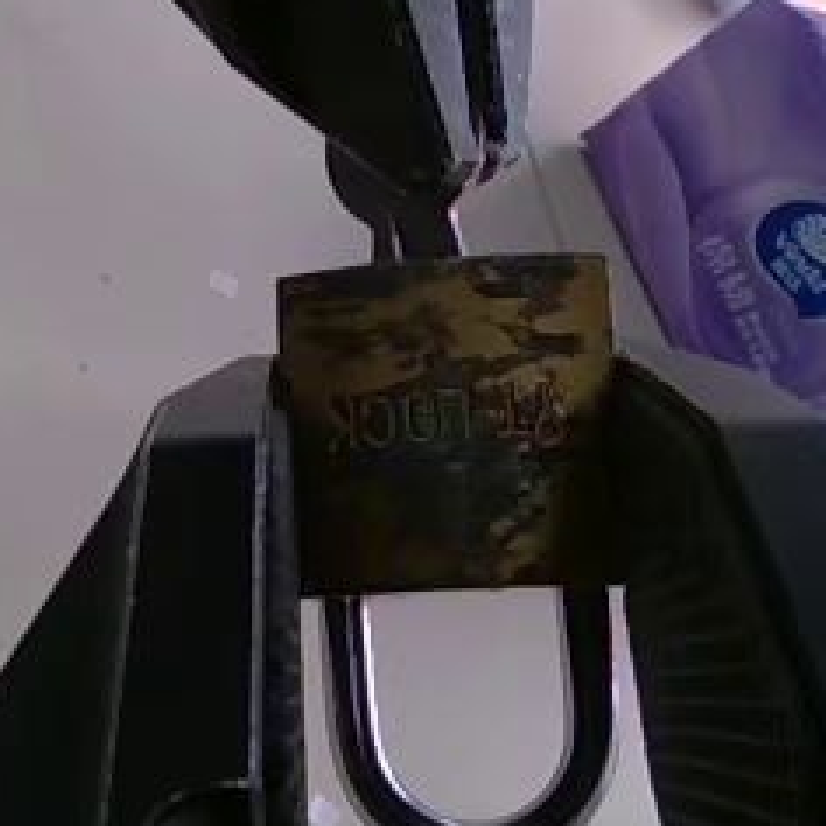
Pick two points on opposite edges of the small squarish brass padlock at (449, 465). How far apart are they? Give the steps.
Actual size ≈ 2.3 cm
Opposite edges: (442, 261), (454, 589)
Size in the image = √((454 - 442)² + (589 - 261)²) = 328 px
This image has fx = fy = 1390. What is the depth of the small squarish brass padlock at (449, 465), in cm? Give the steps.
Depth = focal length · actual size / size in the image = 1390 · 2.3 / 328 = 9.7 cm
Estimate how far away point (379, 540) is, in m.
0.096
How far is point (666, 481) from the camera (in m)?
0.083
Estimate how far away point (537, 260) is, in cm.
9.8
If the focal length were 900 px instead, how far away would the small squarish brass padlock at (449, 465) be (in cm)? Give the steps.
Depth = focal length · actual size / size in the image = 900 · 2.3 / 328 = 6.3 cm
